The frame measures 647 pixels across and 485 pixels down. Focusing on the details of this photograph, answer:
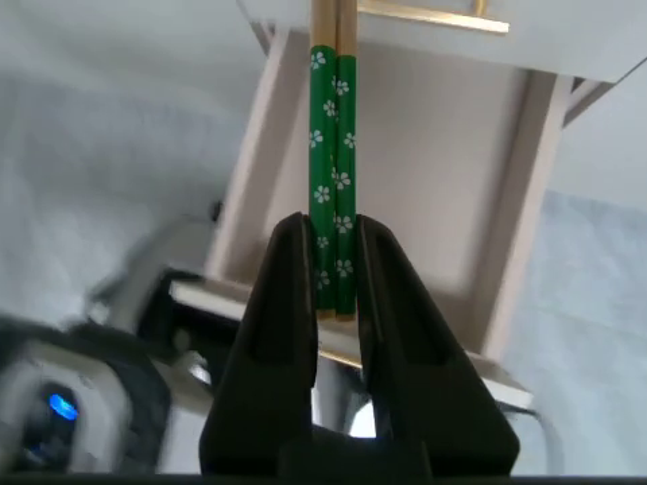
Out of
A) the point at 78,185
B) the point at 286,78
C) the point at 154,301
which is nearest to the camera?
the point at 286,78

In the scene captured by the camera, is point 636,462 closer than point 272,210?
No

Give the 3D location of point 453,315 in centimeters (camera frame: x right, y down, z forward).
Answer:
(18.2, 10.4, 63.2)

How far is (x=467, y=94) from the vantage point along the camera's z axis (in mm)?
645

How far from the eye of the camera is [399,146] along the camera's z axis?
0.663 m

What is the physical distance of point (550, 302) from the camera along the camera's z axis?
0.974m

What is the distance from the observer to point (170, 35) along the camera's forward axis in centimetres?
55.4

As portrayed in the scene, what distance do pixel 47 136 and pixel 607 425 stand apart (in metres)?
1.539

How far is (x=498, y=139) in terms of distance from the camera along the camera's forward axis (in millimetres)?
649

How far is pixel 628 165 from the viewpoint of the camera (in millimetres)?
645

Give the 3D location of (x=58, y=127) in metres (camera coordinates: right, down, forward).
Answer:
(-0.724, -0.316, 1.156)

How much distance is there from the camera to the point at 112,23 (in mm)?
553

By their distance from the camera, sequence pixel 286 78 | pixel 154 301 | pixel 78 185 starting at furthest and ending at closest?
pixel 78 185
pixel 154 301
pixel 286 78

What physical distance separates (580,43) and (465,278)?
0.342m

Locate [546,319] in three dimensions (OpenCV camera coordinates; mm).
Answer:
(481, 168, 978)

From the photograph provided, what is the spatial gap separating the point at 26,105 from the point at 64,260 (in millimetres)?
435

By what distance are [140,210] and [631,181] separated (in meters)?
1.055

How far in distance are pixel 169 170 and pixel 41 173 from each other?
0.396 metres

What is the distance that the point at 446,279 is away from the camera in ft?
2.117

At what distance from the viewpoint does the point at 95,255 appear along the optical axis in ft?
3.857

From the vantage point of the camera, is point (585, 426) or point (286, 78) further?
point (585, 426)

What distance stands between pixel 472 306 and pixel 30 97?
4.055ft

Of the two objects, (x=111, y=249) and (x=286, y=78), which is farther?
(x=111, y=249)
